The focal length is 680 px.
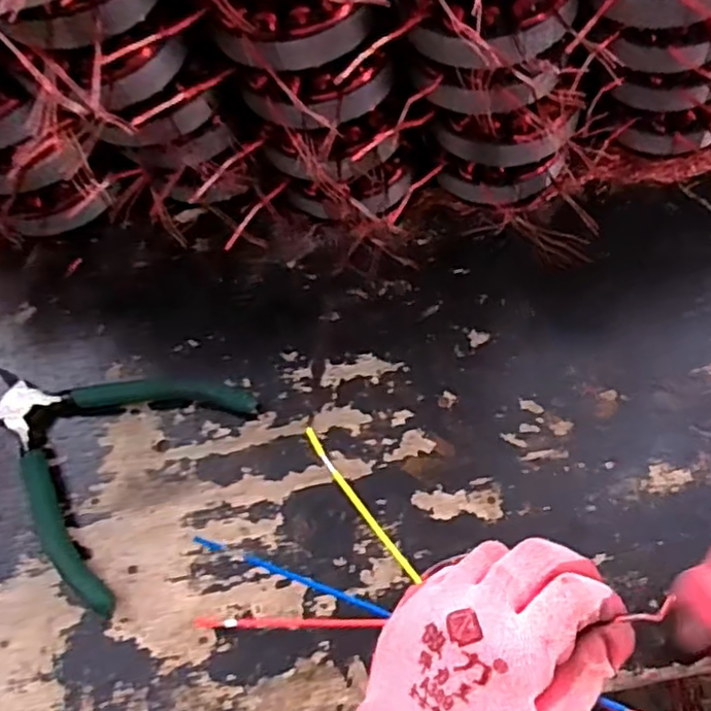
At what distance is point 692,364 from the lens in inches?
13.84

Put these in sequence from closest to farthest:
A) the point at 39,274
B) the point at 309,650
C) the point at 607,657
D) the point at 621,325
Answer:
the point at 607,657, the point at 309,650, the point at 621,325, the point at 39,274

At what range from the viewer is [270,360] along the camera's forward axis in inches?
15.87

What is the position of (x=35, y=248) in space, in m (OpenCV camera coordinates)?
(-0.182, -0.060, 0.448)

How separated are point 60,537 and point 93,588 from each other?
3.2 centimetres

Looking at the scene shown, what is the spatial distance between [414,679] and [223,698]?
0.123 m

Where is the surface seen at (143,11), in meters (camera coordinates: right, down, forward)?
(-0.090, -0.151, 0.338)

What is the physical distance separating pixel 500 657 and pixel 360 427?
169 millimetres

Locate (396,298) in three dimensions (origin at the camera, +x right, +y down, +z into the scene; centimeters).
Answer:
(2.7, -3.2, 40.5)

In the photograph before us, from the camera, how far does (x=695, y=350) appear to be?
355mm

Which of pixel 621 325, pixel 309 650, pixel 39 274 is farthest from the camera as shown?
pixel 39 274

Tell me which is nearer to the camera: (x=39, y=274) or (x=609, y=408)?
(x=609, y=408)

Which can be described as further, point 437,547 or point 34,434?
point 34,434

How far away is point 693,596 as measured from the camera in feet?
0.830

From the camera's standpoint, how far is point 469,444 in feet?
1.175

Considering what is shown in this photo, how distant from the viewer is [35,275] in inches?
17.77

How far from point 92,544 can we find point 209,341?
125mm

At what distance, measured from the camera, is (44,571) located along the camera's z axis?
0.376m

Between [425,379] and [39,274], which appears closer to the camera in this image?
[425,379]

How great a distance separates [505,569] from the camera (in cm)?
25.6

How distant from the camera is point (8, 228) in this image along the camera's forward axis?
0.437 metres

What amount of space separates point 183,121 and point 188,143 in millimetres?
32

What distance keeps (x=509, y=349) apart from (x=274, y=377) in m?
0.134
